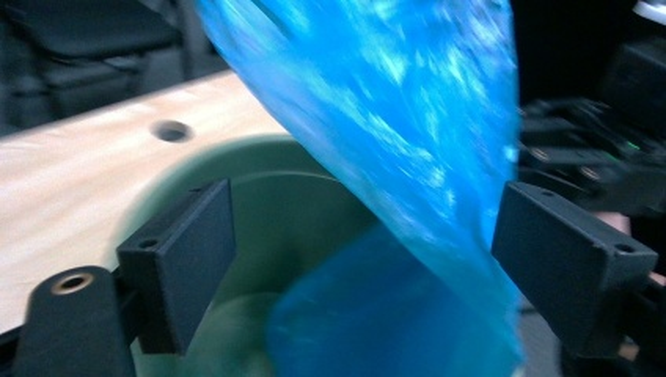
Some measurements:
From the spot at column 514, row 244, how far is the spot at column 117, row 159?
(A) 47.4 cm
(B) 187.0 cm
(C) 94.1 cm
(A) 47.4 cm
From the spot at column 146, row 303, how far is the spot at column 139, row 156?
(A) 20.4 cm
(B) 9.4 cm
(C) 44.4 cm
(C) 44.4 cm
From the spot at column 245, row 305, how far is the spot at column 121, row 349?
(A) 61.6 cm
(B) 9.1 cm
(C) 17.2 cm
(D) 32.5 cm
(D) 32.5 cm
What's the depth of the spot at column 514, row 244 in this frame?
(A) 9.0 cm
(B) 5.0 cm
(A) 9.0 cm
